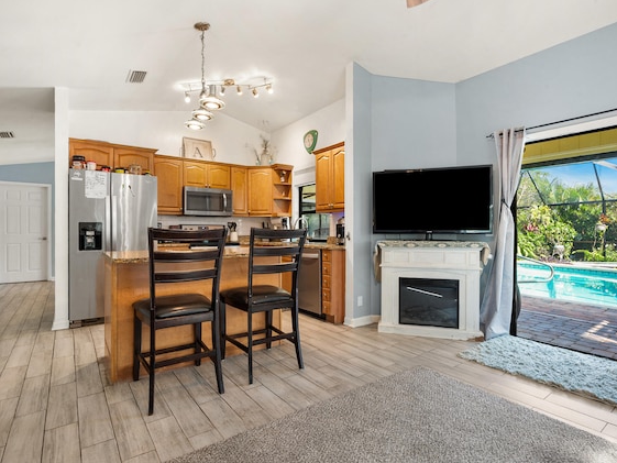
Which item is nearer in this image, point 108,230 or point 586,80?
point 586,80

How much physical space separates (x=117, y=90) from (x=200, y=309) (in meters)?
3.60

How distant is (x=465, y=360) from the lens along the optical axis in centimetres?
301

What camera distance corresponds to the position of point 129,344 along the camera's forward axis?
8.30ft

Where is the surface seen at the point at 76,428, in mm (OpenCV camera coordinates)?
(-1323, 1120, 1916)

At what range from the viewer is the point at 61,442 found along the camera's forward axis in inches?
70.3

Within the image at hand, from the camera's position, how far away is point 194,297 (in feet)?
7.91

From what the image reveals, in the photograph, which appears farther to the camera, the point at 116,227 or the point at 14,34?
the point at 116,227

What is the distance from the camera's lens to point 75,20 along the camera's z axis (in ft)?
9.11

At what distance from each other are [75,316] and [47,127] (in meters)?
3.03

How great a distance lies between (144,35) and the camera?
10.6ft

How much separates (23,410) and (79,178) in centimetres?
275

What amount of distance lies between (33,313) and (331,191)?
14.4 feet

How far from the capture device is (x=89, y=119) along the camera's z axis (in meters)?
4.94

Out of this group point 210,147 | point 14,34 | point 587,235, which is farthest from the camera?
point 210,147

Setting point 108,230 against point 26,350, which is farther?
point 108,230

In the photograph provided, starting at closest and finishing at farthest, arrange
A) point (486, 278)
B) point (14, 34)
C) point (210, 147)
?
point (14, 34) → point (486, 278) → point (210, 147)

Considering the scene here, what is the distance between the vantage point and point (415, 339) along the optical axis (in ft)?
11.8

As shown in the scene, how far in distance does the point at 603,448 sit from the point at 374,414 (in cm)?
115

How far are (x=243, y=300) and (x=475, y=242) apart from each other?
255 centimetres

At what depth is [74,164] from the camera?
13.3 ft

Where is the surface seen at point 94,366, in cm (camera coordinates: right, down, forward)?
(-177, 111, 278)

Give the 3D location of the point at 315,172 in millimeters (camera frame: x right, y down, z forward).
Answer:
(98, -947, 5486)
